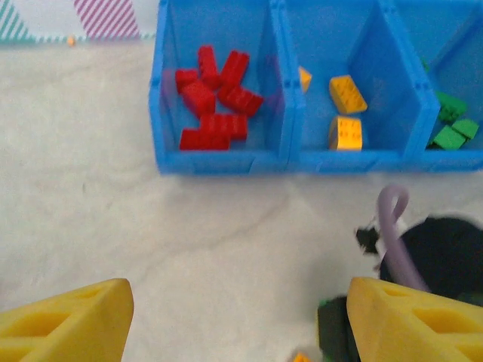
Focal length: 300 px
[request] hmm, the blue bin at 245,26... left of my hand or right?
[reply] right
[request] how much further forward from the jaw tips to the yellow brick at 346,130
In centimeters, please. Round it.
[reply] Roughly 31 cm ahead of the tips.
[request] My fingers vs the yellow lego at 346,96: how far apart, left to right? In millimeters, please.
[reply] Approximately 162 mm to the right.
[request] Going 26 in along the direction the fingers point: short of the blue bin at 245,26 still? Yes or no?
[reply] No.
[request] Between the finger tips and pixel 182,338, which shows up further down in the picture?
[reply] In the picture, pixel 182,338 appears further down.
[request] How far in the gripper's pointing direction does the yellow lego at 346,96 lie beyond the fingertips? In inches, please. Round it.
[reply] Approximately 15 in.
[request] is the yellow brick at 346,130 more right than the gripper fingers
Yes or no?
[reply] Yes.
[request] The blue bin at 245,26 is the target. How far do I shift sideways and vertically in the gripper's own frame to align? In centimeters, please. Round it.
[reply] In the tool frame, pointing the fingers straight at the blue bin at 245,26 calls for a shift of 1 cm to the right and 9 cm up.
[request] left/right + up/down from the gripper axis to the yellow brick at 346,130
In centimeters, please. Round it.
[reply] You'd move 14 cm to the right and 4 cm down.
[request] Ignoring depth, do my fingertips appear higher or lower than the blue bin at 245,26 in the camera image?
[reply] The fingertips are lower in the camera image.
